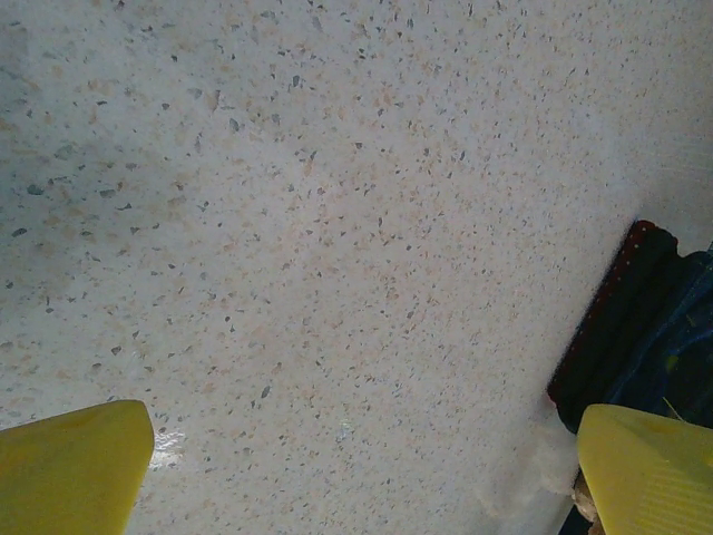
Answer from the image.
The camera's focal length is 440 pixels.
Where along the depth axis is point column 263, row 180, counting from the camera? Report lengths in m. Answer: 0.146 m
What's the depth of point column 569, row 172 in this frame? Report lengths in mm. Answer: 289 mm
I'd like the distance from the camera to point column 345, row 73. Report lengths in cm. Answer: 15.3 cm
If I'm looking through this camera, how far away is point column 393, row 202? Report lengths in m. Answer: 0.190 m
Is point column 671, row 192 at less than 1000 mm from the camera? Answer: Yes
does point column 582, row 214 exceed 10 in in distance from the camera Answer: Yes
